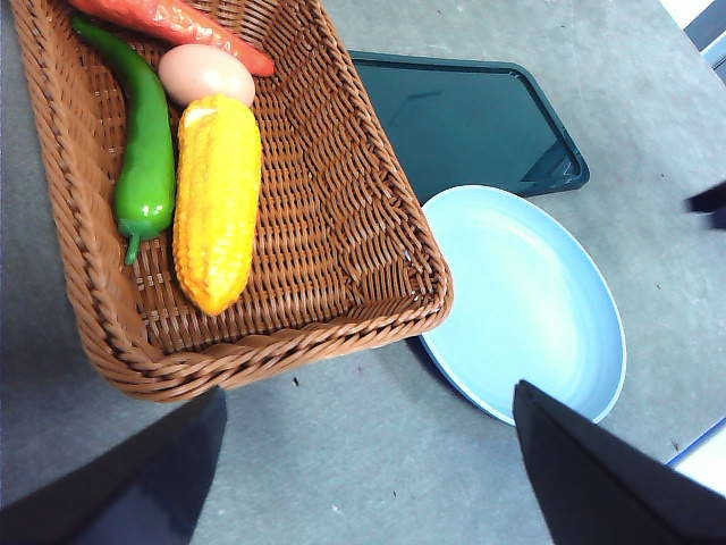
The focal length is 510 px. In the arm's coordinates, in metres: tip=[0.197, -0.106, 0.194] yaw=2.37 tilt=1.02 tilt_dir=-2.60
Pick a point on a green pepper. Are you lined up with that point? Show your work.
Green pepper: at (149, 149)
Going straight down, the gripper lands at: (235, 524)
Offset right in the picture ~ -0.084 m
Offset up in the picture ~ 0.175 m
Picture right, in the arm's axes = (cos(yaw), sin(yaw)) = (cos(2.37), sin(2.37)) = (-0.717, 0.697)
Picture up, in the arm's axes = (-sin(yaw), cos(yaw)) = (-0.697, -0.717)
Move = offset right * picture right + offset up * picture up = -0.084 * (-0.717, 0.697) + 0.175 * (-0.697, -0.717) = (-0.062, -0.184) m
New position = tip + move = (0.197, -0.106) + (-0.062, -0.184) = (0.135, -0.290) m
Length of the move = sqrt((-0.062)**2 + (-0.184)**2) = 0.194 m
Lined up (within 0.02 m)? 0.194 >= 0.02, so no
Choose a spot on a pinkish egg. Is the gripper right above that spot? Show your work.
Pinkish egg: at (203, 75)
Going straight down, the gripper lands at: (235, 524)
Offset right in the picture ~ -0.068 m
Offset up in the picture ~ 0.239 m
Picture right, in the arm's axes = (cos(yaw), sin(yaw)) = (cos(2.37), sin(2.37)) = (-0.717, 0.697)
Picture up, in the arm's axes = (-sin(yaw), cos(yaw)) = (-0.697, -0.717)
Move = offset right * picture right + offset up * picture up = -0.068 * (-0.717, 0.697) + 0.239 * (-0.697, -0.717) = (-0.118, -0.219) m
New position = tip + move = (0.197, -0.106) + (-0.118, -0.219) = (0.079, -0.325) m
Length of the move = sqrt((-0.118)**2 + (-0.219)**2) = 0.249 m
Lined up (within 0.02 m)? 0.249 >= 0.02, so no
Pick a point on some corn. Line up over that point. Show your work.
Corn: at (218, 199)
Going straight down, the gripper lands at: (235, 524)
Offset right in the picture ~ -0.043 m
Offset up in the picture ~ 0.142 m
Picture right, in the arm's axes = (cos(yaw), sin(yaw)) = (cos(2.37), sin(2.37)) = (-0.717, 0.697)
Picture up, in the arm's axes = (-sin(yaw), cos(yaw)) = (-0.697, -0.717)
Move = offset right * picture right + offset up * picture up = -0.043 * (-0.717, 0.697) + 0.142 * (-0.697, -0.717) = (-0.068, -0.132) m
New position = tip + move = (0.197, -0.106) + (-0.068, -0.132) = (0.129, -0.238) m
Length of the move = sqrt((-0.068)**2 + (-0.132)**2) = 0.148 m
Lined up before moving (within 0.02 m)? 0.148 >= 0.02, so no
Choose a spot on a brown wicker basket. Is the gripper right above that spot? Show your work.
Brown wicker basket: at (339, 169)
Going straight down, the gripper lands at: (235, 524)
Offset right in the picture ~ 0.031 m
Offset up in the picture ~ 0.219 m
Picture right, in the arm's axes = (cos(yaw), sin(yaw)) = (cos(2.37), sin(2.37)) = (-0.717, 0.697)
Picture up, in the arm's axes = (-sin(yaw), cos(yaw)) = (-0.697, -0.717)
Move = offset right * picture right + offset up * picture up = 0.031 * (-0.717, 0.697) + 0.219 * (-0.697, -0.717) = (-0.175, -0.135) m
New position = tip + move = (0.197, -0.106) + (-0.175, -0.135) = (0.022, -0.241) m
Length of the move = sqrt((-0.175)**2 + (-0.135)**2) = 0.221 m
Lined up (within 0.02 m)? 0.221 >= 0.02, so no
